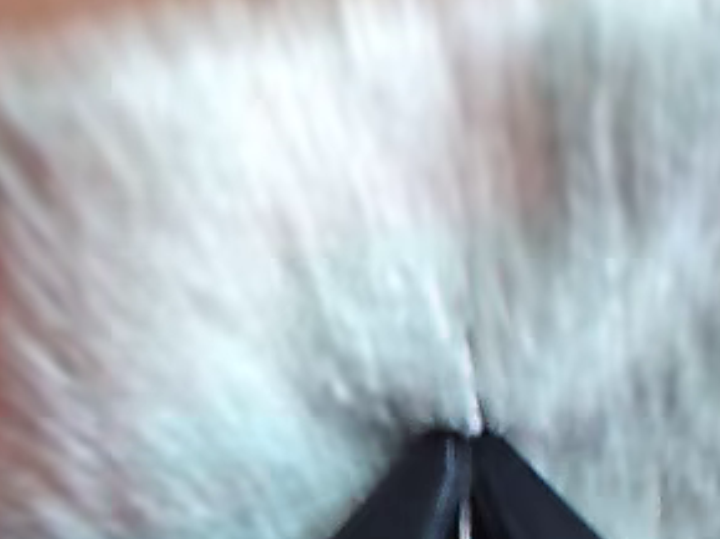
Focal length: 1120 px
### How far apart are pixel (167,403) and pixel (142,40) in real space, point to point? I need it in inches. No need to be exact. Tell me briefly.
About 2 in, straight-line.

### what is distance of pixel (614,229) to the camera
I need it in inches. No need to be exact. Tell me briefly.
About 5 in.

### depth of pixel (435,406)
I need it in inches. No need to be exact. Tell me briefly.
6 in.

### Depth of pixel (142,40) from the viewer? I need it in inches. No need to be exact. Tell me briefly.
The depth is 6 in.

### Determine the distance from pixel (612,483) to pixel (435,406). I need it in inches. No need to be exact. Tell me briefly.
~1 in

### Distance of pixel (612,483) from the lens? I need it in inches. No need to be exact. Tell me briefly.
The depth is 6 in.

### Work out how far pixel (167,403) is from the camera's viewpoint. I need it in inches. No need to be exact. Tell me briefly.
It's 6 in away.

